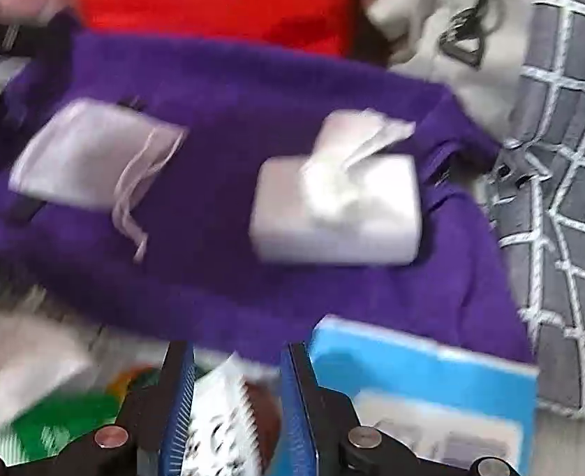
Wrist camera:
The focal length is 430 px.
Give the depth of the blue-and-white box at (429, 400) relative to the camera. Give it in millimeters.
Approx. 129 mm
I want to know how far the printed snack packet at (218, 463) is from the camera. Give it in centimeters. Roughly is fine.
Approx. 14 cm
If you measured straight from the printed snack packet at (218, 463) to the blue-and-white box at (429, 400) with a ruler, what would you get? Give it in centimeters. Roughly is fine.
Approx. 8 cm
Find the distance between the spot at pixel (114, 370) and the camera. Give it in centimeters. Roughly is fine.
Approx. 19 cm
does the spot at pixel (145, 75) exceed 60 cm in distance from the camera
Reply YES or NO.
NO
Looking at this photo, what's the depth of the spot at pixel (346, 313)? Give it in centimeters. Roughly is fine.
Approx. 20 cm
